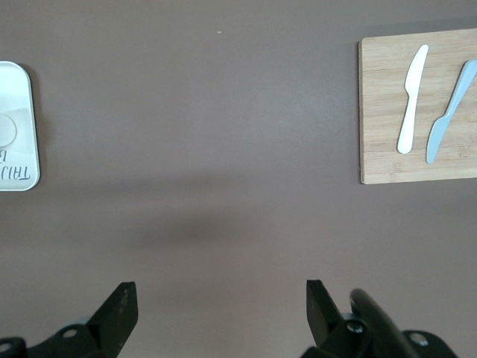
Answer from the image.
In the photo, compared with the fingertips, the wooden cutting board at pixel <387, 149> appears higher.
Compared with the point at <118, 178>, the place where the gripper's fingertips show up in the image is lower.
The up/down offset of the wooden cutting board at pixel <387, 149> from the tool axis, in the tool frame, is 7 cm up.
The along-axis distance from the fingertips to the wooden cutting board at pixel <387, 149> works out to 32 cm.
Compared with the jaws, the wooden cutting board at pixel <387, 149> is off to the right.
